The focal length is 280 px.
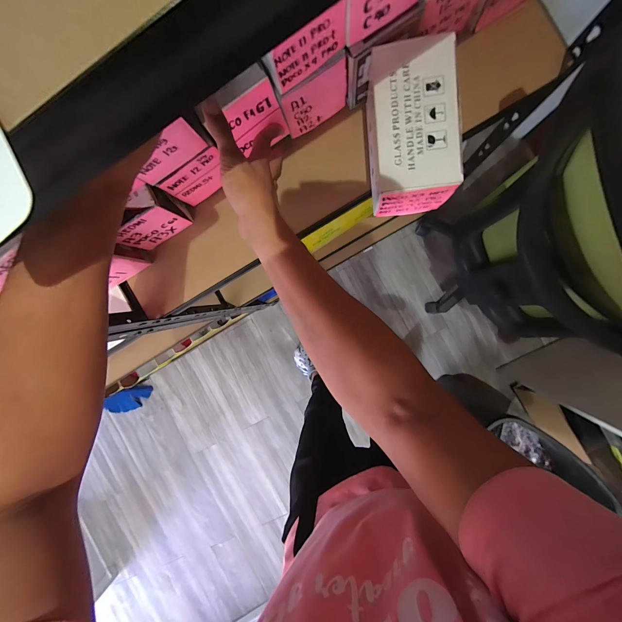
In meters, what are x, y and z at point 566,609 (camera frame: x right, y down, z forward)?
(0.122, 0.143, 0.134)

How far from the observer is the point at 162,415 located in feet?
4.585

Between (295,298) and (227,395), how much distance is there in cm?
121.1

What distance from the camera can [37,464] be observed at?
19.2 cm

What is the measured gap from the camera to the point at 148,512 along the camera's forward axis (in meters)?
1.431

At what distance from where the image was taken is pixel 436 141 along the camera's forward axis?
32.2 cm

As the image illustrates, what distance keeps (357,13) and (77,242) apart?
13.92 inches

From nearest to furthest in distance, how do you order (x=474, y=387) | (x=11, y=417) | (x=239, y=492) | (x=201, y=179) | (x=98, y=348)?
1. (x=11, y=417)
2. (x=98, y=348)
3. (x=201, y=179)
4. (x=474, y=387)
5. (x=239, y=492)

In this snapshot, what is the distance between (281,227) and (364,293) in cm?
102.0

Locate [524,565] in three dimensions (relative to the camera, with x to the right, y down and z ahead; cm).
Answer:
(11.3, 13.5, 14.9)

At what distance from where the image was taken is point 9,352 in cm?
18.4

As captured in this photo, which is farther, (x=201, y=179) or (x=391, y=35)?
(x=201, y=179)

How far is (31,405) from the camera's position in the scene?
0.187 meters

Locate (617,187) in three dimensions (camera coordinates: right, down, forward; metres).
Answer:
(0.263, -0.106, 0.241)

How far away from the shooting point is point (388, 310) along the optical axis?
1254 millimetres

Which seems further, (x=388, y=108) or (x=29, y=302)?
(x=388, y=108)

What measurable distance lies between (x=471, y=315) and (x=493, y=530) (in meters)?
1.186

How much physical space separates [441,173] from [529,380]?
3.274ft

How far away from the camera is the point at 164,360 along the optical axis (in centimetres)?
115.1

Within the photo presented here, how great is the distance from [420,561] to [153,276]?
51.5 cm

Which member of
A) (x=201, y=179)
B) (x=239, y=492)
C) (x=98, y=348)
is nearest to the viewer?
(x=98, y=348)

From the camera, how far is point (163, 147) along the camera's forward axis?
323 mm

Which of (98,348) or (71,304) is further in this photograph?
(98,348)
